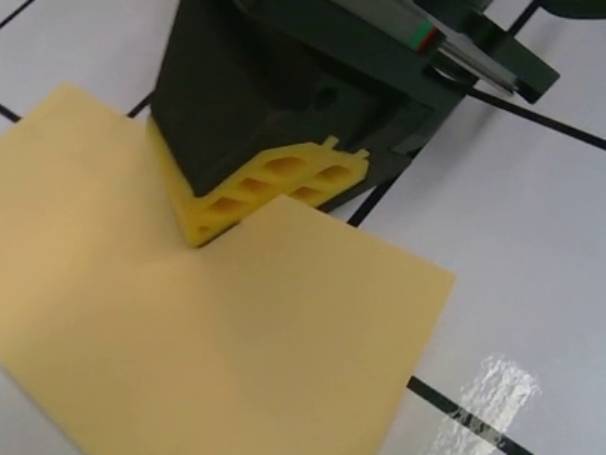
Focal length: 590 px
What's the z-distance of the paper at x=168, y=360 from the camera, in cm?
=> 17.0 centimeters.
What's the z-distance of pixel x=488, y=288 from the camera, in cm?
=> 17.4 centimeters.
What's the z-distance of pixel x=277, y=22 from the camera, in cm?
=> 11.1 centimeters.
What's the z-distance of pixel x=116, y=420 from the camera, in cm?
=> 16.1 centimeters.
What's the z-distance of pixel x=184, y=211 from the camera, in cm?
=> 16.4 centimeters.
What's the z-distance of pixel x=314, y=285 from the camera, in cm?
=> 17.9 centimeters.
